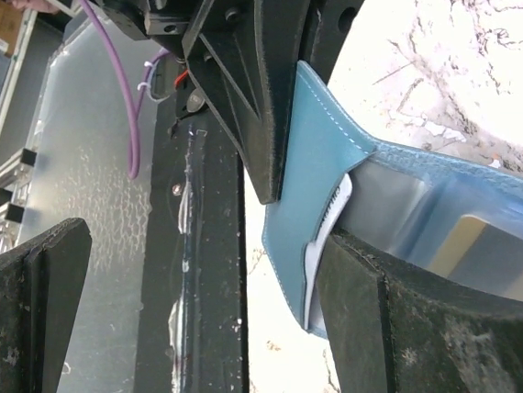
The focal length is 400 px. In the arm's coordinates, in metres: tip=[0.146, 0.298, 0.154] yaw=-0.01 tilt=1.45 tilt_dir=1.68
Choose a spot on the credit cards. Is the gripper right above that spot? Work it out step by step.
Credit cards: pixel (329, 223)
Where the gripper would land: (366, 293)
Gap right in the picture ≈ 0.045 m (measured in the arm's xy plane; from this camera angle, the point appears left of the landing spot)
Gap up in the picture ≈ -0.008 m (measured in the arm's xy plane; from this camera angle, the point appears above the landing spot)
Picture right, in the arm's axes = (cos(yaw), sin(yaw)) = (cos(-0.01), sin(-0.01)) = (1.000, -0.010)
Picture up, in the arm's axes = (-sin(yaw), cos(yaw)) = (0.010, 1.000)
Move = gap right × picture right + gap up × picture up = 0.045 × (1.000, -0.010) + (-0.008) × (0.010, 1.000) = (0.045, -0.008) m
Target = tip + move = (0.146, 0.298) + (0.045, -0.008) = (0.191, 0.290) m
Length of the move = √(0.045² + (-0.008)²) = 0.046 m
Lined up (within 0.02 m)? 0.046 ≥ 0.02, so no
